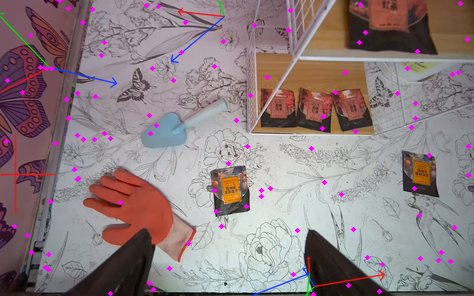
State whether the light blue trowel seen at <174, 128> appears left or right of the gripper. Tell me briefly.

Left, as far as I can tell.

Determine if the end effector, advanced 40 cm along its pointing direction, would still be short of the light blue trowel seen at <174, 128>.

no

